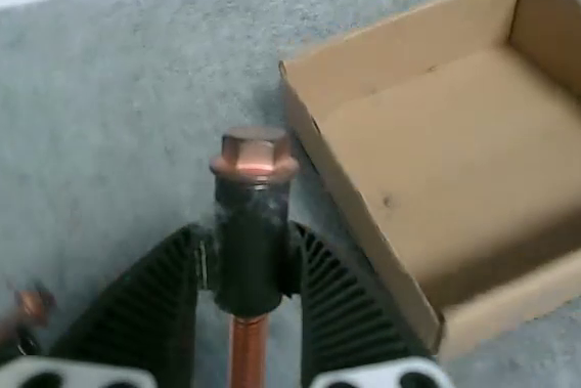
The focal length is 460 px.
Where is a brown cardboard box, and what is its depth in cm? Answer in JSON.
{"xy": [440, 119], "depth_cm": 26.4}
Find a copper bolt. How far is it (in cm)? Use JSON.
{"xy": [247, 332], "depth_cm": 12.3}
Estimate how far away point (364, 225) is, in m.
0.197
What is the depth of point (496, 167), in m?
0.239
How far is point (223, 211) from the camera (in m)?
0.113
